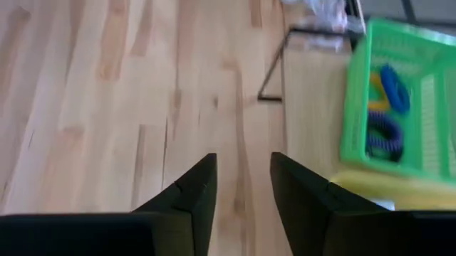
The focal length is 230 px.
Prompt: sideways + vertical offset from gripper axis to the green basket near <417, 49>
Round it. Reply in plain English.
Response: To center the green basket near <417, 49> on the tool axis, the gripper moves 19 centimetres to the right and 5 centimetres up.

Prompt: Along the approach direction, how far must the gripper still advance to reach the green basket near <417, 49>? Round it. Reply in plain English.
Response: Only counting the approach direction, the green basket near <417, 49> is forward of the fingertip plane by 17 centimetres.

